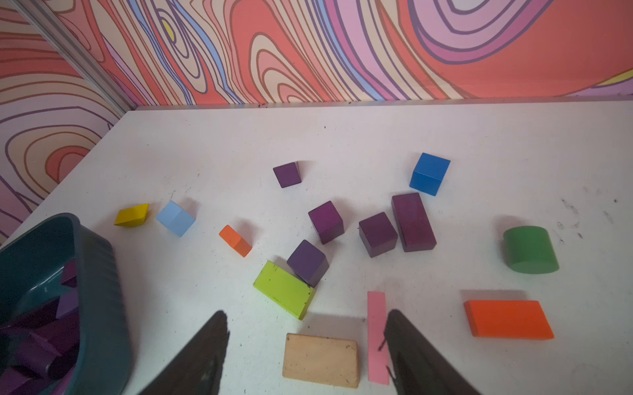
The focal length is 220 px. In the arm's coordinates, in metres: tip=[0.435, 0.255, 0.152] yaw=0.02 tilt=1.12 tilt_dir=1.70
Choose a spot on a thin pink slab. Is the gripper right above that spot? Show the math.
Thin pink slab: at (376, 334)
Going straight down, the gripper lands at: (334, 348)
Error right in the picture ≈ 0.035 m
Error up in the picture ≈ 0.009 m
Picture right, in the arm's axes = (cos(yaw), sin(yaw)) = (cos(0.02), sin(0.02)) = (1.000, 0.020)
Picture up, in the arm's axes = (-sin(yaw), cos(yaw)) = (-0.020, 1.000)
Move = error right × picture right + error up × picture up = 0.035 × (1.000, 0.020) + 0.009 × (-0.020, 1.000) = (0.035, 0.010) m
New position = tip + move = (0.435, 0.255) + (0.035, 0.010) = (0.470, 0.265) m
Distance to move = √(0.035² + 0.010²) = 0.036 m
Lined up (within 0.02 m)? 0.036 ≥ 0.02, so no
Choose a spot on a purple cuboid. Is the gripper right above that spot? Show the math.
Purple cuboid: at (412, 223)
Going straight down, the gripper lands at: (334, 348)
Error right in the picture ≈ 0.090 m
Error up in the picture ≈ 0.107 m
Picture right, in the arm's axes = (cos(yaw), sin(yaw)) = (cos(0.02), sin(0.02)) = (1.000, 0.020)
Picture up, in the arm's axes = (-sin(yaw), cos(yaw)) = (-0.020, 1.000)
Move = error right × picture right + error up × picture up = 0.090 × (1.000, 0.020) + 0.107 × (-0.020, 1.000) = (0.088, 0.109) m
New position = tip + move = (0.435, 0.255) + (0.088, 0.109) = (0.523, 0.364) m
Distance to move = √(0.088² + 0.109²) = 0.140 m
Lined up (within 0.02 m)? 0.140 ≥ 0.02, so no
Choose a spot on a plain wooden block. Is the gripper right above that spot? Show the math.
Plain wooden block: at (322, 361)
Going straight down, the gripper lands at: (334, 348)
Error right in the picture ≈ -0.010 m
Error up in the picture ≈ -0.008 m
Picture right, in the arm's axes = (cos(yaw), sin(yaw)) = (cos(0.02), sin(0.02)) = (1.000, 0.020)
Picture up, in the arm's axes = (-sin(yaw), cos(yaw)) = (-0.020, 1.000)
Move = error right × picture right + error up × picture up = -0.010 × (1.000, 0.020) + (-0.008) × (-0.020, 1.000) = (-0.010, -0.008) m
New position = tip + move = (0.435, 0.255) + (-0.010, -0.008) = (0.425, 0.247) m
Distance to move = √((-0.010)² + (-0.008)²) = 0.013 m
Lined up (within 0.02 m)? 0.013 < 0.02, so yes
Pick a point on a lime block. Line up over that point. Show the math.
Lime block: at (284, 288)
Going straight down, the gripper lands at: (334, 348)
Error right in the picture ≈ -0.050 m
Error up in the picture ≈ 0.051 m
Picture right, in the arm's axes = (cos(yaw), sin(yaw)) = (cos(0.02), sin(0.02)) = (1.000, 0.020)
Picture up, in the arm's axes = (-sin(yaw), cos(yaw)) = (-0.020, 1.000)
Move = error right × picture right + error up × picture up = -0.050 × (1.000, 0.020) + 0.051 × (-0.020, 1.000) = (-0.051, 0.050) m
New position = tip + move = (0.435, 0.255) + (-0.051, 0.050) = (0.384, 0.305) m
Distance to move = √((-0.051)² + 0.050²) = 0.071 m
Lined up already (within 0.02 m)? 0.071 ≥ 0.02, so no
